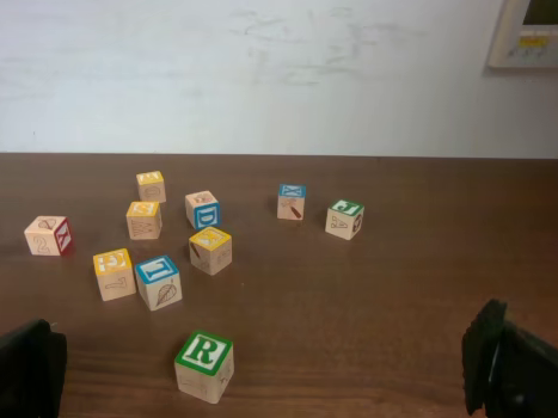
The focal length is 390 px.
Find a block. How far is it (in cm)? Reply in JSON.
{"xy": [204, 363], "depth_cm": 25.1}
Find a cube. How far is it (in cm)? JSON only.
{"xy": [209, 240], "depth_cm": 36.9}
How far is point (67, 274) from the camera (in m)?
0.37
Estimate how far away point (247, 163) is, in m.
0.60
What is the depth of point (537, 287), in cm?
35.8
